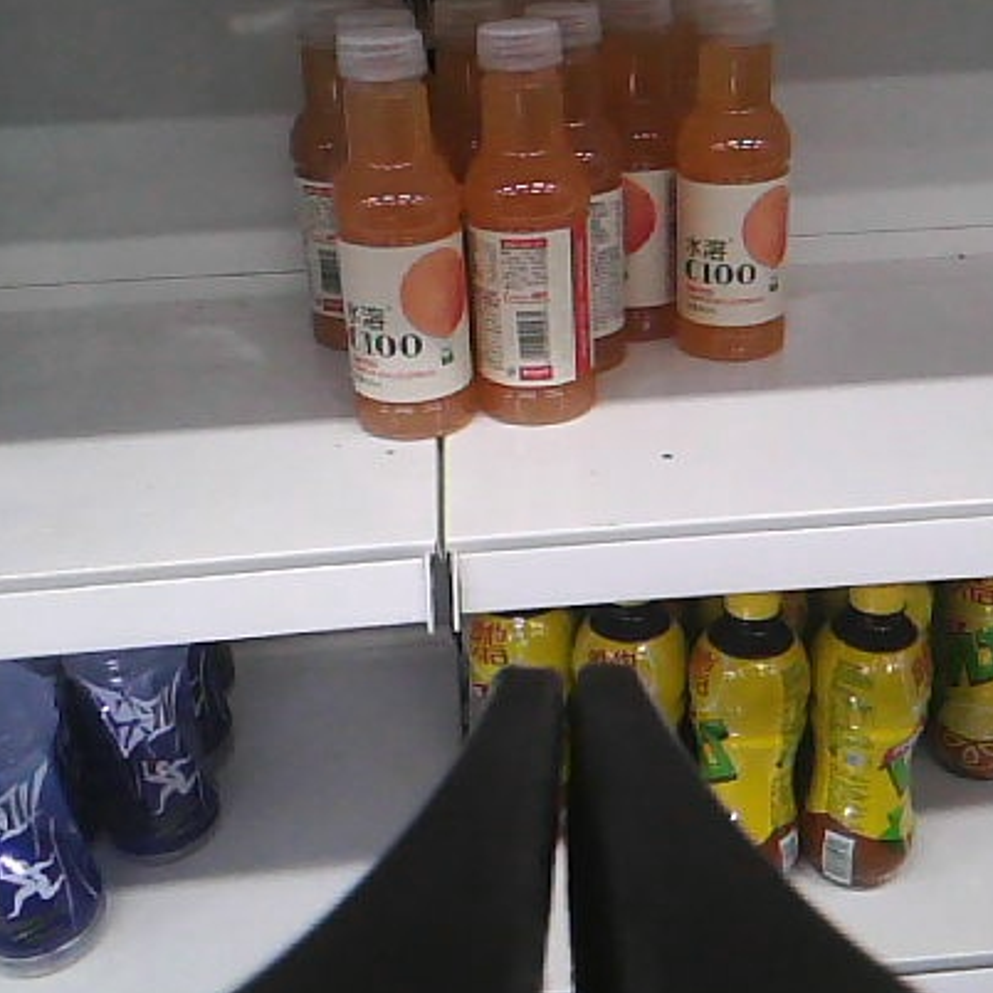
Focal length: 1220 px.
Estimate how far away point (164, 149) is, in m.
0.786
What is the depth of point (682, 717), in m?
0.717
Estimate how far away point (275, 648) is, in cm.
95.7
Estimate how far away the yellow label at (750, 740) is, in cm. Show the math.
Physical size ≈ 5.6 cm
Edges: (698, 738), (797, 743)
Size in the image = √((797 − 698)² + (743 − 738)²) = 99 px
Depth = focal length × physical size / size in the image = 1220 × 5.6 / 99 = 69.0 cm
